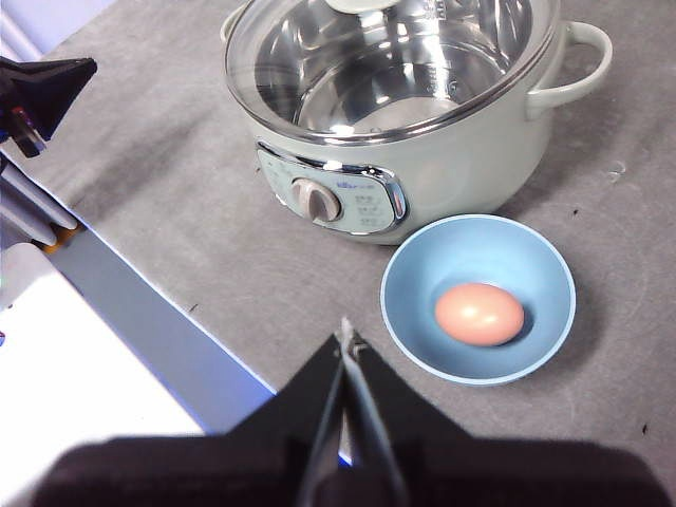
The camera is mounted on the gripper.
What is the distance between the camera and the lid at 391,58?
A) 0.103 m
B) 0.215 m
C) 0.449 m
=> C
Does the egg at 480,314 fall at a range of less than 0.23 m from the camera?
A) Yes
B) No
=> B
What distance is the spot at pixel 87,25 from the camera at?
A) 0.740 m
B) 1.609 m
=> A
Between the spot at pixel 33,160 and the spot at pixel 231,247, which is nearer the lens?
A) the spot at pixel 33,160
B) the spot at pixel 231,247
=> B
How big is the depth gap between the spot at pixel 136,360 and the spot at pixel 434,321?
A) 0.014 m
B) 0.059 m
C) 0.029 m
D) 0.120 m
=> B
which is deeper the spot at pixel 171,54 or the spot at pixel 116,216
A) the spot at pixel 116,216
B) the spot at pixel 171,54
=> B
how far is the lid at 391,58 from the egg at 480,314 in real life
A) 0.263 m
B) 0.094 m
C) 0.056 m
D) 0.157 m
=> A
